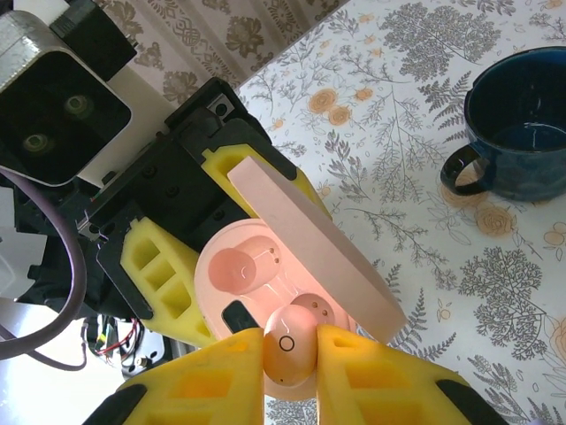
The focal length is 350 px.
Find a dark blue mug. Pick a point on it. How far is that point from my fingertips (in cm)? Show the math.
Where the fingertips would meet: pixel (289, 343), depth: about 9.3 cm
Dark blue mug: pixel (516, 102), depth: about 28.2 cm
Ahead = object depth - fingertip depth = 28.2 - 9.3 = 18.9 cm
Right of the fingertips: about 18.9 cm
Down from the fingertips: about -12.6 cm
Straight-line distance = sqrt(ahead^2 + right^2 + down^2) = sqrt(18.9^2 + 18.9^2 + (-12.6)^2) = 29.5 cm
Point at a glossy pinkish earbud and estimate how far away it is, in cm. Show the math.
Location: (289, 334)
Edges: (290, 305), (290, 385)
Apparent size = 385 - 305 = 80 px
True size: about 2.0 cm
Depth = focal length * true size / apparent size = 350 * 2.0 / 80 = 8.8 cm
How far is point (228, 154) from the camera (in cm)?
13.6
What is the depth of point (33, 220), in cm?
24.2
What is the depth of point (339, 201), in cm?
37.7
